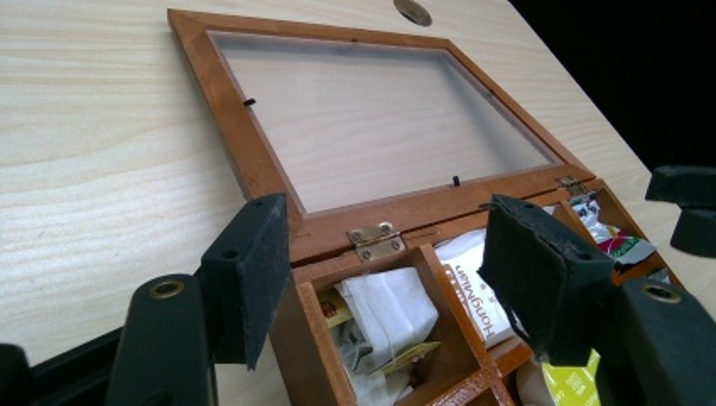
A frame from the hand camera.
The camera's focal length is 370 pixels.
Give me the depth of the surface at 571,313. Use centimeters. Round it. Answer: Roughly 7 cm.
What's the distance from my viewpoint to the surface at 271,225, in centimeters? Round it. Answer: Roughly 8 cm.
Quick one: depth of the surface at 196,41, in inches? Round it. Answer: Roughly 8 in.
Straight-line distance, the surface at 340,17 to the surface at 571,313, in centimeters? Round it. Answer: Roughly 33 cm.
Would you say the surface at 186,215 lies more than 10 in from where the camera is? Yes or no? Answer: No.
